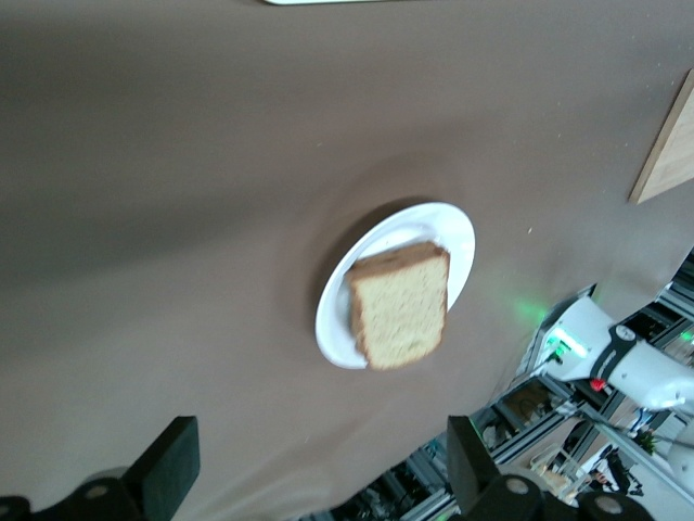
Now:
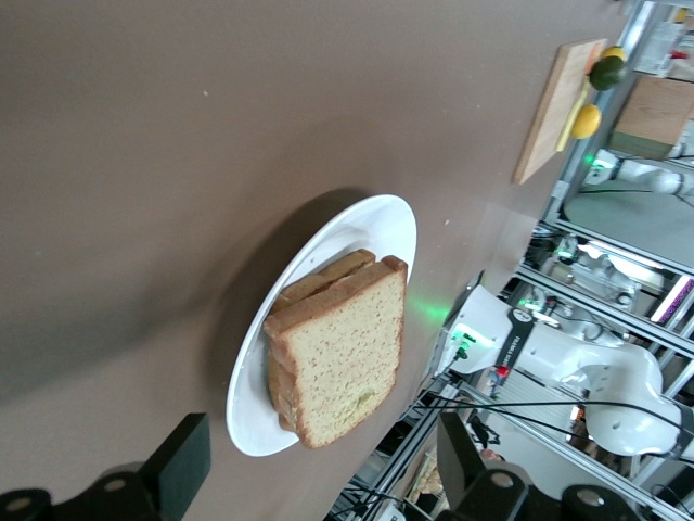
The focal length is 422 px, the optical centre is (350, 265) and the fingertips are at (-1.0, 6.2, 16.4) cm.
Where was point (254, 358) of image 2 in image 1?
[341, 299]
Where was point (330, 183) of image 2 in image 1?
[403, 193]
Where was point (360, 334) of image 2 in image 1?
[409, 295]
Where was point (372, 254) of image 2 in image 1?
[434, 245]
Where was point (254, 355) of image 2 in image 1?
[341, 297]
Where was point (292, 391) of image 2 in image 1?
[358, 321]
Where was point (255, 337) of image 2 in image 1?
[338, 281]
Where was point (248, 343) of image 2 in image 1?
[331, 281]
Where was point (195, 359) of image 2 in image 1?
[305, 289]
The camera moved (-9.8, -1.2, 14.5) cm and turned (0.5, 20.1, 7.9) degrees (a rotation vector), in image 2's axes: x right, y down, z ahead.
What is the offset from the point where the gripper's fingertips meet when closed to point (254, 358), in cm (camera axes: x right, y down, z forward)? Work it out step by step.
Same point in image 1: (341, 299)
Lens distortion: small
Corrected for the turn = (341, 299) rotated by (-0.5, -20.1, -7.9) degrees = (191, 317)
Shift in x = 191 - 254 = -63 px
Pixels from centre = 191 - 350 = -159 px
Depth = (focal length * move right - pixels from centre * move ahead) / shift = (422 * (-9.8) - (-159) * 14.5) / (-63) = (-4135.6 - (-2305.5)) / (-63) = -1830.1 / (-63) = 29.0 cm
Right of the camera = (x - centre x) * depth / focal length = (254 - 350) * 29.0 / 422 = -6.6 cm
Down from the camera = (y - centre y) * depth / focal length = (358 - 265) * 29.0 / 422 = 6.4 cm
Offset = (right, down, depth) - fingertips = (-6.6, 6.4, 29.0) - (-1.0, 6.2, 16.4) = (-5.6, 0.2, 12.6) cm
If I closed now, would that point be between the fingertips? no
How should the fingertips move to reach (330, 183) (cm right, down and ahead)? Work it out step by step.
Same point in image 1: (403, 193)
Lens distortion: small
Corrected for the turn = (403, 193) rotated by (-0.5, -20.1, -7.9) degrees = (243, 199)
Shift in x = 243 - 330 = -87 px
Pixels from centre = 243 - 350 = -107 px
Depth = (focal length * move right - pixels from centre * move ahead) / shift = (422 * (-9.8) - (-107) * 14.5) / (-87) = (-4135.6 - (-1551.5)) / (-87) = -2584.1 / (-87) = 29.7 cm
Right of the camera = (x - centre x) * depth / focal length = (330 - 350) * 29.7 / 422 = -1.4 cm
Down from the camera = (y - centre y) * depth / focal length = (183 - 265) * 29.7 / 422 = -5.8 cm
Offset = (right, down, depth) - fingertips = (-1.4, -5.8, 29.7) - (-1.0, 6.2, 16.4) = (-0.4, -12.0, 13.3) cm
If I closed now, would that point be between the fingertips? no
